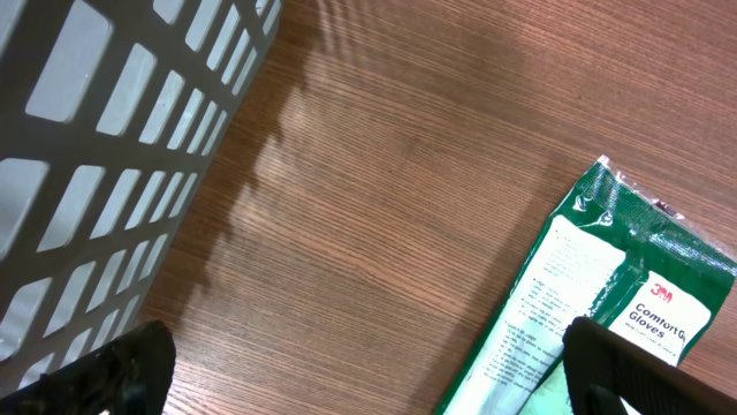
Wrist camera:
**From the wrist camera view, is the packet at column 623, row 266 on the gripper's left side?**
No.

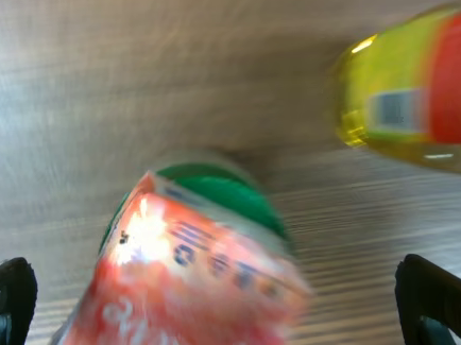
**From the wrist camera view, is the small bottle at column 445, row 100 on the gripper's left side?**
No.

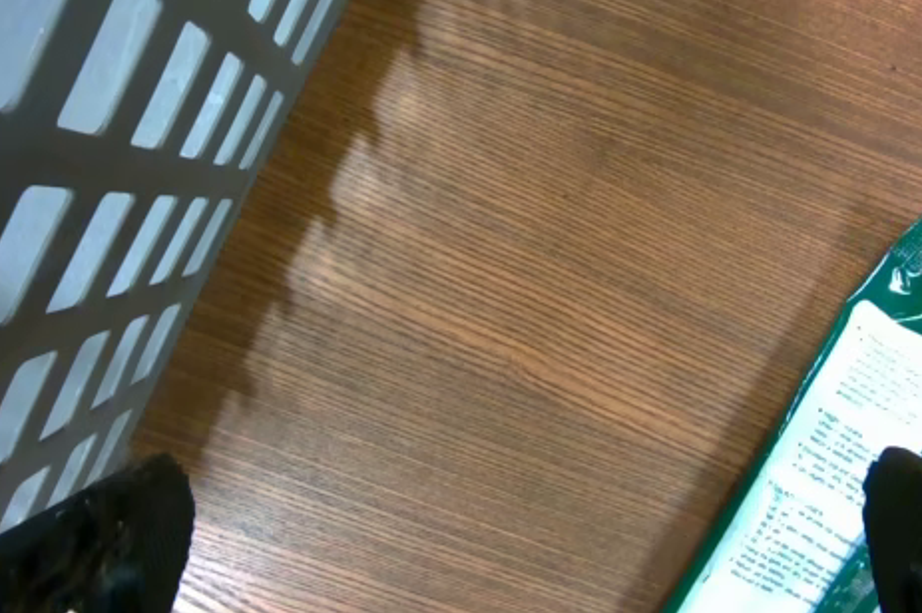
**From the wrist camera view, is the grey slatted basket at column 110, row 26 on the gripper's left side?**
Yes.

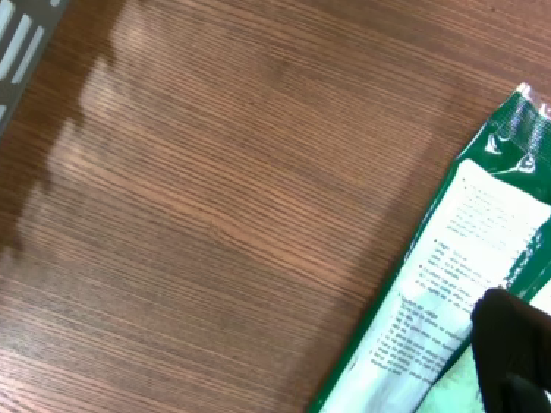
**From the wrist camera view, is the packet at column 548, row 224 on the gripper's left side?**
No.

